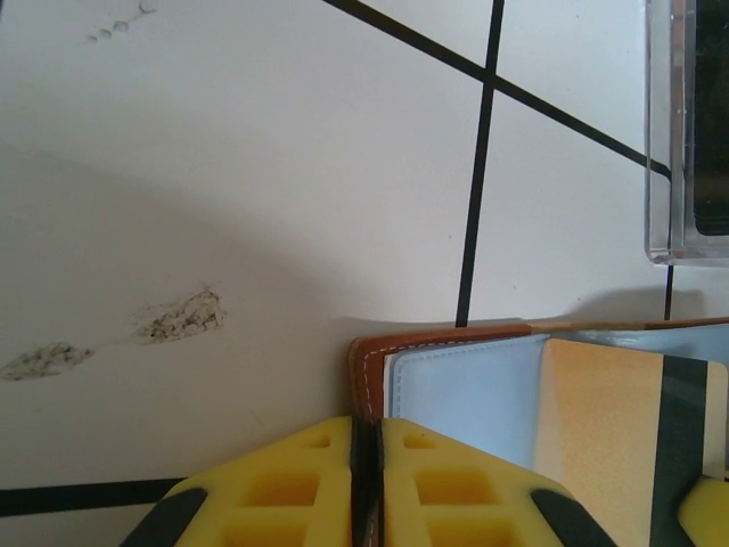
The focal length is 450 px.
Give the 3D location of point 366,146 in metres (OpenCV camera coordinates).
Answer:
(0.001, -0.028, 0.098)

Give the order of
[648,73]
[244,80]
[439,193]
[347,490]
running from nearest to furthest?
[347,490] < [244,80] < [439,193] < [648,73]

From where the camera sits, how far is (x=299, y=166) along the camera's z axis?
0.297 ft

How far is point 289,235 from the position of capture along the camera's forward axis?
0.090m

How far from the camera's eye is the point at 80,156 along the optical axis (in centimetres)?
7.1

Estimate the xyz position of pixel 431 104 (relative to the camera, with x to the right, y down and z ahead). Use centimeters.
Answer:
(1.6, -4.1, 10.8)

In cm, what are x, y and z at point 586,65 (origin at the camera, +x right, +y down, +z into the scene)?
(6.9, -6.5, 13.8)

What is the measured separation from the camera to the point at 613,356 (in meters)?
0.123

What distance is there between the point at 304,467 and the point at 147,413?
29mm

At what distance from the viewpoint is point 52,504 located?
0.228ft

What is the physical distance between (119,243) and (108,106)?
22 mm

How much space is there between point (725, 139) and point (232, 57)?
16.1 centimetres

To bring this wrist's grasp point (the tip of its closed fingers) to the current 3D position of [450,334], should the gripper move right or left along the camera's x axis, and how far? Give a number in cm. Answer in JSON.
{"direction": "right", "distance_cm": 2.0}

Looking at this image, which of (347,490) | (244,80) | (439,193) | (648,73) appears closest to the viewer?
(347,490)

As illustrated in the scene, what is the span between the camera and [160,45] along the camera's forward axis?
0.077m

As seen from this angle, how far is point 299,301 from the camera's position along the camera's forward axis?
0.091 metres

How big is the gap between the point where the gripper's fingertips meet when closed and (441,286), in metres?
0.039

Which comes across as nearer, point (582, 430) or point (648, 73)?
point (582, 430)

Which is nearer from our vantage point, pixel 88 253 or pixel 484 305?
pixel 88 253

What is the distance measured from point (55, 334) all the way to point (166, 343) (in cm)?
1.6

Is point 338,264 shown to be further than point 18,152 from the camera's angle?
Yes

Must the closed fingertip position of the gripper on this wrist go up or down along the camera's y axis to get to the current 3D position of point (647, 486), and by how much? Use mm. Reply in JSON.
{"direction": "down", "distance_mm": 23}

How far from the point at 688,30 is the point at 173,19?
0.179 metres

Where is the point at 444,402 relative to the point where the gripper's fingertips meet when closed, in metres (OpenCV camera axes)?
(0.018, -0.004, 0.013)

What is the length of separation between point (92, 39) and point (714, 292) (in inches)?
8.75

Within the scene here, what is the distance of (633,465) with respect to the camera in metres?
0.122

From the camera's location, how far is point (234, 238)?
0.084 m
